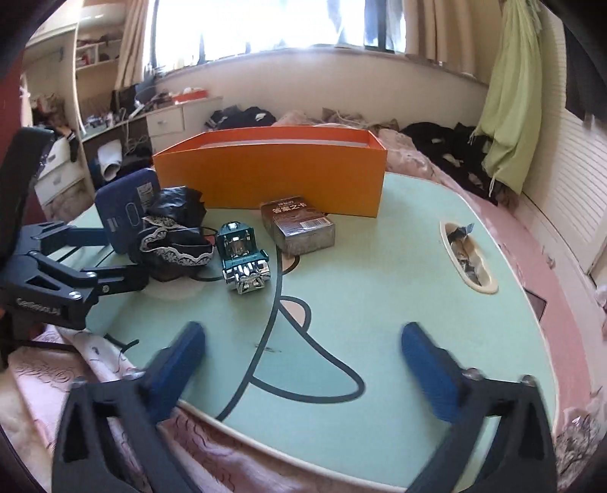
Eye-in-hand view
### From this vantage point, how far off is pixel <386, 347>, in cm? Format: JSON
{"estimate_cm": 11.1}

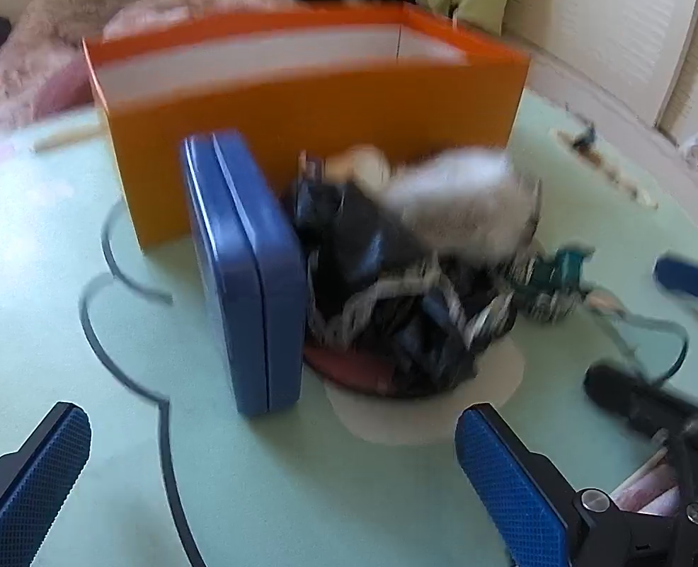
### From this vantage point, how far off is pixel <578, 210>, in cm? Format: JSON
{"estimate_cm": 23.8}

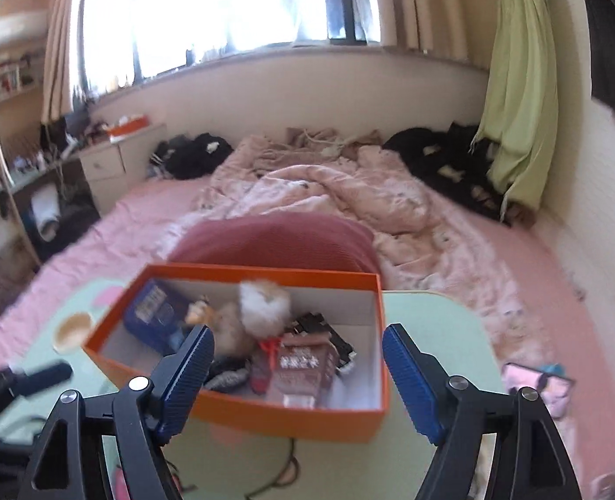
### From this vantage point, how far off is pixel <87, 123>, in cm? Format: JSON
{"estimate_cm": 128.1}

